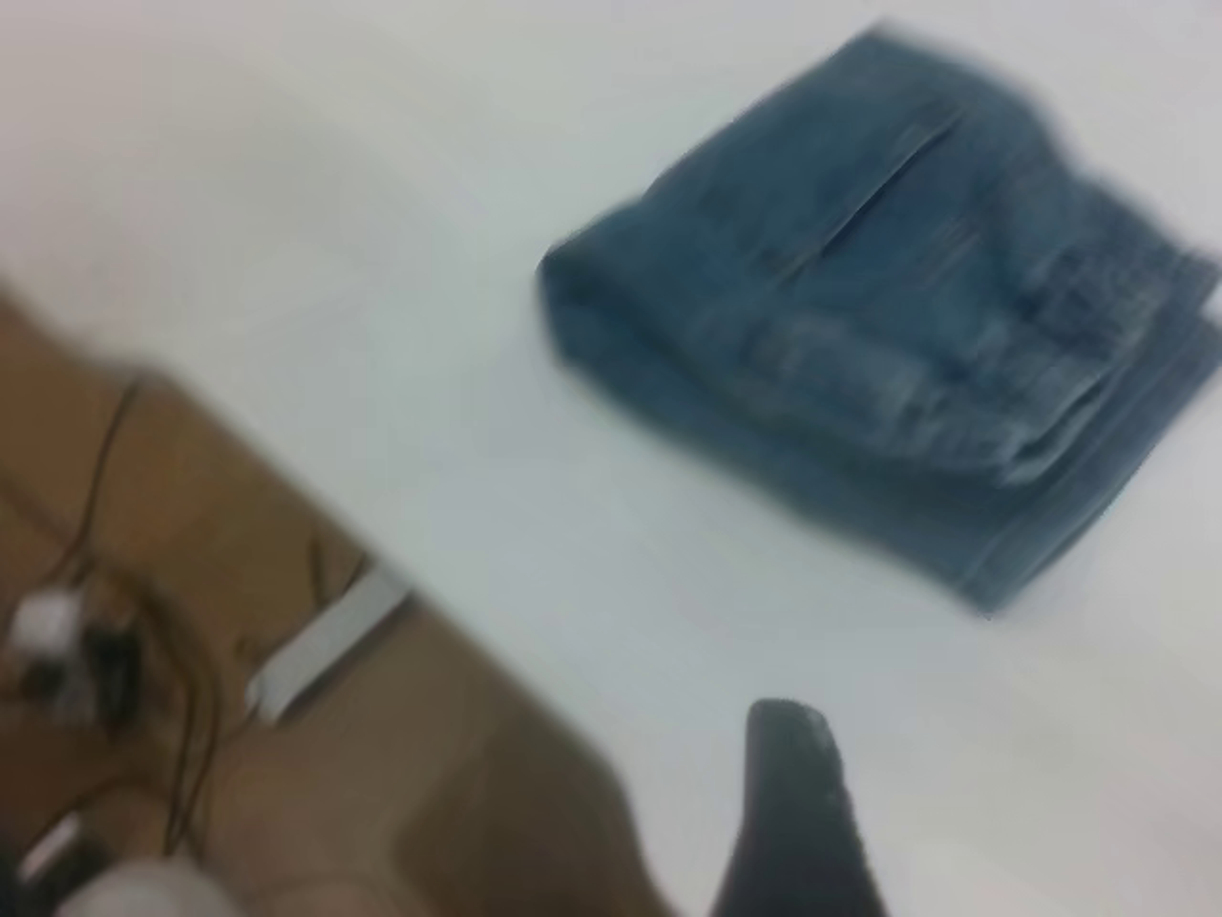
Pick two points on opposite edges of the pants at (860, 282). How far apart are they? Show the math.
True span ≈ 27.1 cm
Edge pixels: (693, 149), (1120, 489)
Span in pixels = √((1120 − 693)² + (489 − 149)²) = 546 px
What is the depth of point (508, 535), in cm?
50.5
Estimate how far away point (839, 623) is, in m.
0.468
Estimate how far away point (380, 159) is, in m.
0.655
